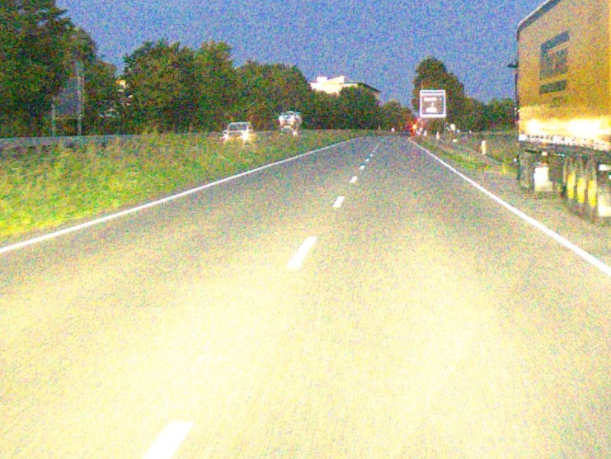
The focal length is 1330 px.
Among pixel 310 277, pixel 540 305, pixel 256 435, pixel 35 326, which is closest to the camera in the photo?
pixel 256 435

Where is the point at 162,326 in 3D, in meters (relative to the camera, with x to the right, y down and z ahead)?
(-1.07, 0.69, 10.25)

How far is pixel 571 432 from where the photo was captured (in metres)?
6.73

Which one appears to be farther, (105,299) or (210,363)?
(105,299)

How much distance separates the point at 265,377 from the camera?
325 inches

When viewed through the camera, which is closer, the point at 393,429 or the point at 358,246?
the point at 393,429

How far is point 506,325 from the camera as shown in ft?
34.0

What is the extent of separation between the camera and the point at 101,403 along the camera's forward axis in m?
7.47

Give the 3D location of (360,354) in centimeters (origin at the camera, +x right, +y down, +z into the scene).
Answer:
(38, 79, 899)

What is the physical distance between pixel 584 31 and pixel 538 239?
4.63 metres

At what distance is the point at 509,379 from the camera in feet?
26.7

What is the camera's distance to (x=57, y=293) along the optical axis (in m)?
12.2

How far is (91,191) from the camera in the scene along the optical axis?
23.7m

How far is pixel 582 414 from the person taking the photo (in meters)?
7.18

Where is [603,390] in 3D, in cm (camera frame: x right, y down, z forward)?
(176, 91, 782)

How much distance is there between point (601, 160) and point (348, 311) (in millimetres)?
9053

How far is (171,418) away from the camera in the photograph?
23.3 ft

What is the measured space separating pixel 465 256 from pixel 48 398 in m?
9.04

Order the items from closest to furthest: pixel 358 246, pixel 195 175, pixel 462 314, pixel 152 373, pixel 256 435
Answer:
pixel 256 435, pixel 152 373, pixel 462 314, pixel 358 246, pixel 195 175

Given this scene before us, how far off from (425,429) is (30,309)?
5222mm

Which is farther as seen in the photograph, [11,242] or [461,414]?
[11,242]

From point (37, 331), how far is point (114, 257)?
5584 mm

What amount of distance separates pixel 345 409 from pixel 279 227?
42.9 ft
